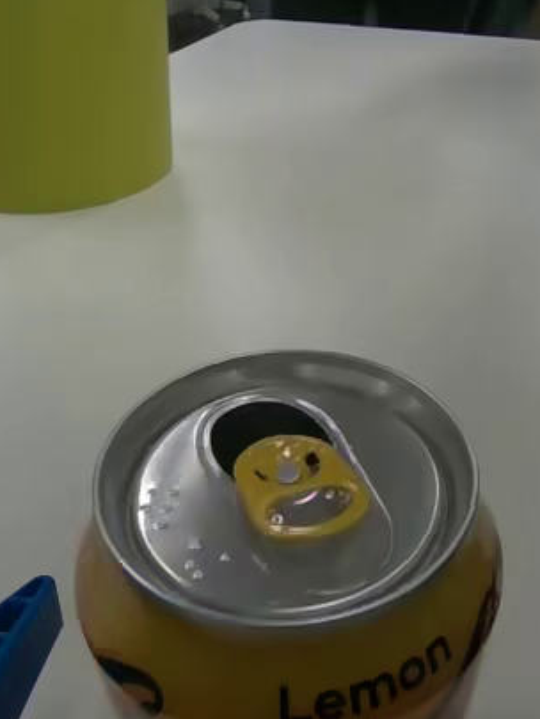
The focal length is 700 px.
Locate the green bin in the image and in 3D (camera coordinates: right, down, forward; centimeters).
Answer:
(45, 0), at (-12.3, -19.6, 40.0)

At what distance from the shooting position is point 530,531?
23.8cm

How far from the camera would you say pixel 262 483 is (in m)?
0.10

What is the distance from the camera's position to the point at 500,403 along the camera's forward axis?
296 mm

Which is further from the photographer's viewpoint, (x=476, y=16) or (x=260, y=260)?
(x=476, y=16)

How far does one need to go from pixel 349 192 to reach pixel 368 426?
397 millimetres

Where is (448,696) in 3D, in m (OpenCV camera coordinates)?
(0.025, 0.047, 0.093)

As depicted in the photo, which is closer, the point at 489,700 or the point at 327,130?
the point at 489,700

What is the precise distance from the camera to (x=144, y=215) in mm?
467

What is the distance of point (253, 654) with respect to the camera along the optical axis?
84mm

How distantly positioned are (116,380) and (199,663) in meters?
0.25

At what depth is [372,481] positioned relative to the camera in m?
0.10

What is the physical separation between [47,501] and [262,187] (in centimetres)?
30.2

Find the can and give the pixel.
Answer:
(292, 634)

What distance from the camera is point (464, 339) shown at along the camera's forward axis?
337 mm

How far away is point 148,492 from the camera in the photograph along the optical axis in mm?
101

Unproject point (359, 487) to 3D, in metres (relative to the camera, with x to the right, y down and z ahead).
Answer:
(0.013, 0.018, 0.097)

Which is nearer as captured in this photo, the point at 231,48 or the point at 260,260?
the point at 260,260

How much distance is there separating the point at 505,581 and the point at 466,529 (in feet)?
0.49
